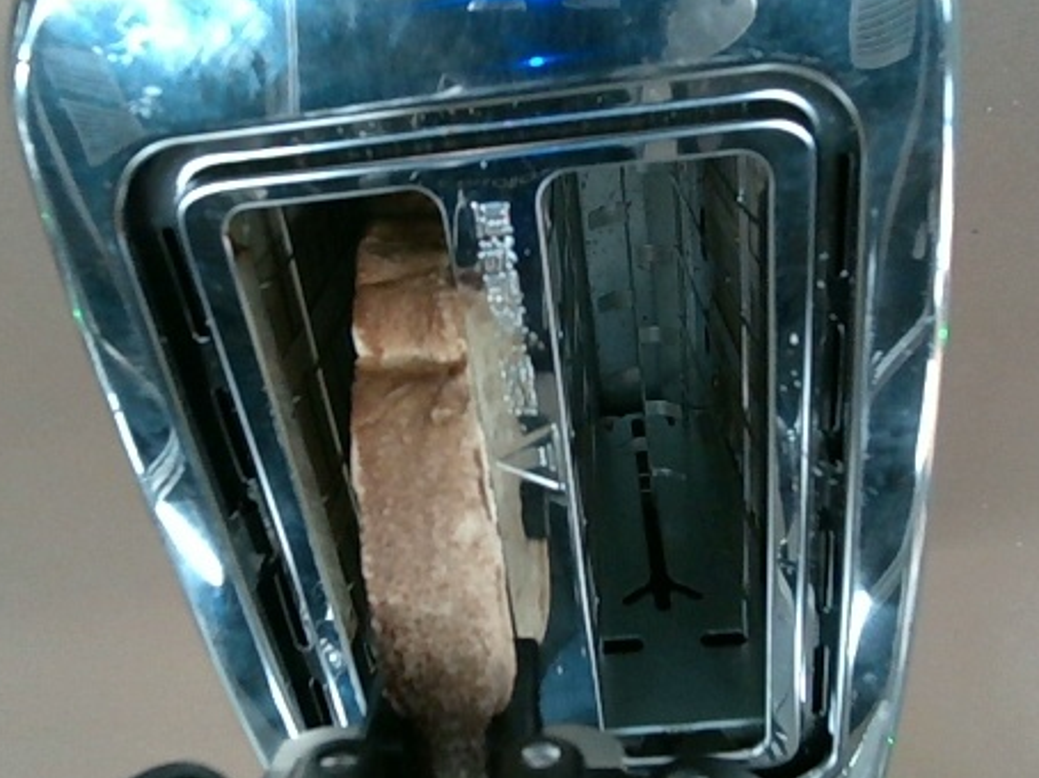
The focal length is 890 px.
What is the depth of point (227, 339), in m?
0.15
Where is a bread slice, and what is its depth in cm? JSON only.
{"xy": [445, 541], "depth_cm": 12.7}
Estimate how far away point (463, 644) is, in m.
0.13
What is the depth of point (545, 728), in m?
0.13
